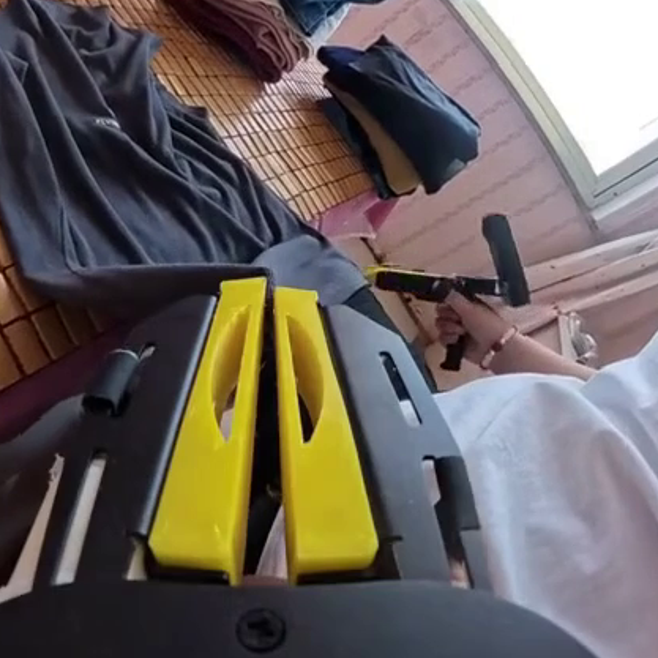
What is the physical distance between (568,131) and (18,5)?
1.764 meters

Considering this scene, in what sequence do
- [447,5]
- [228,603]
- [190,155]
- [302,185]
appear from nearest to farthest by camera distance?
[228,603] → [190,155] → [302,185] → [447,5]

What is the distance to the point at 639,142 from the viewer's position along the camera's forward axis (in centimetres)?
139.8

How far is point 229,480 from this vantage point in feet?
0.234

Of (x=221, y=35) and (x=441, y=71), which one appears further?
(x=441, y=71)

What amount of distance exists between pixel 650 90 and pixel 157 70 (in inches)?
69.57

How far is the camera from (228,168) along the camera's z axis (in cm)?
47.6

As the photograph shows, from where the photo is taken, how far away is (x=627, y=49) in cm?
125.1

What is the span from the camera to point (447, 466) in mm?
79

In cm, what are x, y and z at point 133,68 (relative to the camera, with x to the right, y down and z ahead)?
(-20.5, -27.5, 39.0)

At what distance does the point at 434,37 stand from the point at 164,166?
4.511 ft

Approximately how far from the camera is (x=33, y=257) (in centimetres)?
26.8

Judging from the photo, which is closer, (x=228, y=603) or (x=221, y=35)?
(x=228, y=603)

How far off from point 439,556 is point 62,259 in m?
0.320

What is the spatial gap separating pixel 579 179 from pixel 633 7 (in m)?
0.723

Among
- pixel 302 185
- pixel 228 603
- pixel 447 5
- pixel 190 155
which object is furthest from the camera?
pixel 447 5

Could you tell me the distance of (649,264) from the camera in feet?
4.140

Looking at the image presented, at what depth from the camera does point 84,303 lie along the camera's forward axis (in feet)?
0.936

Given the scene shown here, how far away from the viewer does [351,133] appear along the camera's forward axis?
2.634 feet

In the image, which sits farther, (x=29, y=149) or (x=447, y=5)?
(x=447, y=5)

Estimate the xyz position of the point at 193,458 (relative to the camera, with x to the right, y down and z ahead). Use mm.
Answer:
(-23, 23, 74)

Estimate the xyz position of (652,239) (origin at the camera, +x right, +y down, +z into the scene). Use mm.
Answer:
(1097, -269, 1262)

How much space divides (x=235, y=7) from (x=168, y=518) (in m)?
0.695
